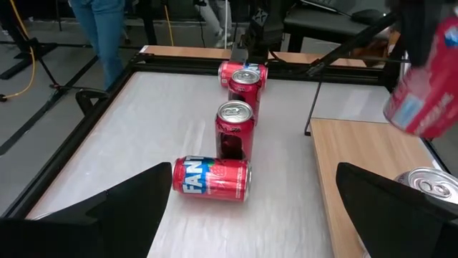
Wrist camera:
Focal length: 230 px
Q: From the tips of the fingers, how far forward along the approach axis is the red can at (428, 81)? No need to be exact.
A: Roughly 13 centimetres ahead of the tips.
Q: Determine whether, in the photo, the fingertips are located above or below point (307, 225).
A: In the photo, the fingertips are above point (307, 225).
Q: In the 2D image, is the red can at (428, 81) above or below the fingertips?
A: In the 2D image, the red can at (428, 81) is above the fingertips.
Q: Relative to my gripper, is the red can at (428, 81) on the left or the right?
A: Confirmed: right.
